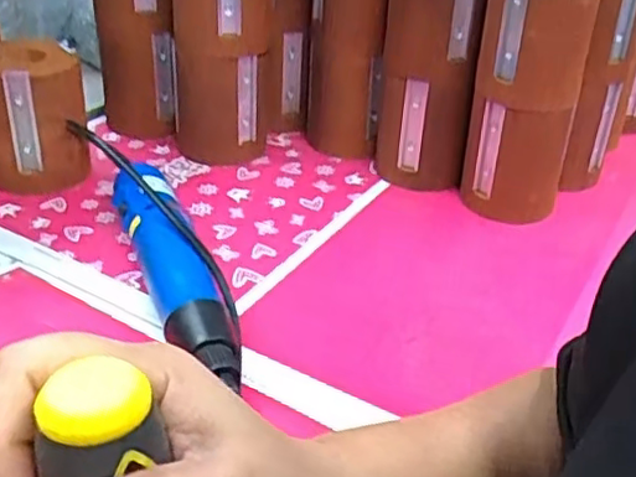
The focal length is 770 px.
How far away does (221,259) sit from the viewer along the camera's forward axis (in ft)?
1.82

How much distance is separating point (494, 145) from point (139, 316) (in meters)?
0.29

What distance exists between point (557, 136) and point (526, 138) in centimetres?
2.5

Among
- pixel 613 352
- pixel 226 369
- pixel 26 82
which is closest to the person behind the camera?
pixel 613 352

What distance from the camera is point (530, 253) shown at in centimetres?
56.3

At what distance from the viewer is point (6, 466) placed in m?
0.18

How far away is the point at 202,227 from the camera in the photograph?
0.59 m

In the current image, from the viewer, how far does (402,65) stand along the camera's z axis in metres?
0.60

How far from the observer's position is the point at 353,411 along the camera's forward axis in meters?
0.44

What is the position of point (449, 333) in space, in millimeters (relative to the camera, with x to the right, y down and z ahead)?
(85, 61, 493)

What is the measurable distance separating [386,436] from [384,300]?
0.25 m

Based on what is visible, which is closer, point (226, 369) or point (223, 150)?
point (226, 369)

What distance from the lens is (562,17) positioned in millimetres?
524

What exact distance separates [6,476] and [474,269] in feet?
1.35

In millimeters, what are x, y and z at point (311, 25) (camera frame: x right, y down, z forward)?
(-5, -185, 666)

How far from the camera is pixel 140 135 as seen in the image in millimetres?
725

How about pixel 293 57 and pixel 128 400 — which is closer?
pixel 128 400

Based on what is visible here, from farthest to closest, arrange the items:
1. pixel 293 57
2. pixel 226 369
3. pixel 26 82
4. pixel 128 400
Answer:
pixel 293 57
pixel 26 82
pixel 226 369
pixel 128 400

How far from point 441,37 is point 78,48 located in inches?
16.53

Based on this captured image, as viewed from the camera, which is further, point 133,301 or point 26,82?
point 26,82

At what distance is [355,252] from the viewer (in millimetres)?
559

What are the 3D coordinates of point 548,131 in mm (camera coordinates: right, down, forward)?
(175, -81, 572)

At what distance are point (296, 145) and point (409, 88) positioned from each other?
0.14 m
